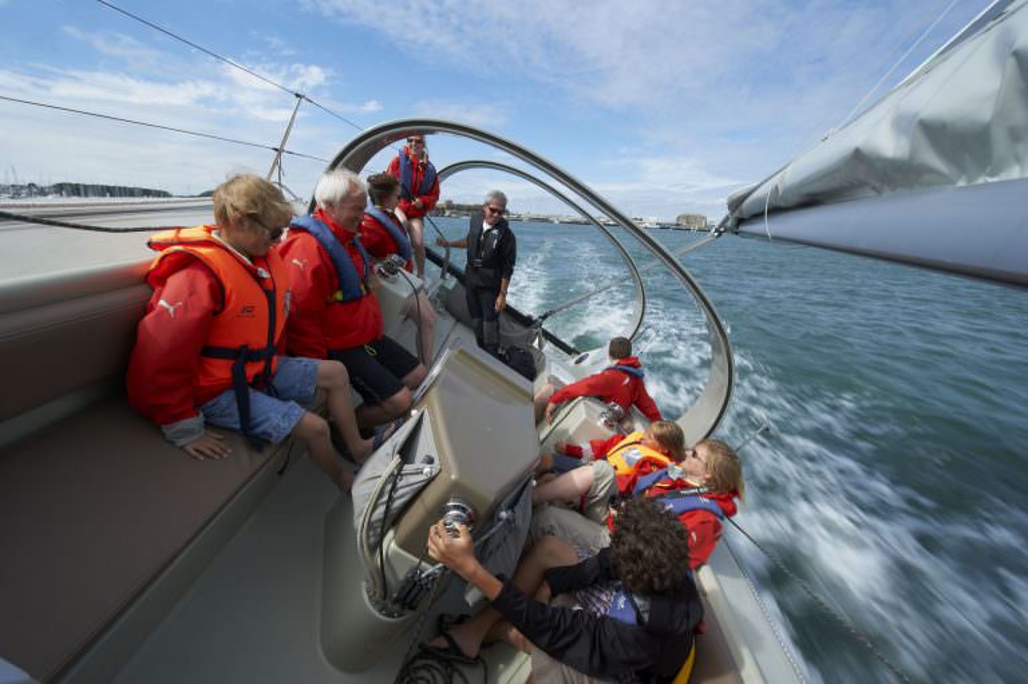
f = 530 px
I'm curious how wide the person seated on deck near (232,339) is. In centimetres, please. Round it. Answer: 48 centimetres.
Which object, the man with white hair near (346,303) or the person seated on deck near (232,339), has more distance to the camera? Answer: The man with white hair.
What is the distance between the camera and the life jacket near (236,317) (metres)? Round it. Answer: 1.59 metres.
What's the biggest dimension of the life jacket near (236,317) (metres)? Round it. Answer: 0.67 metres.
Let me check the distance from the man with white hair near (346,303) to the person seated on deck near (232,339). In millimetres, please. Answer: 610 millimetres.
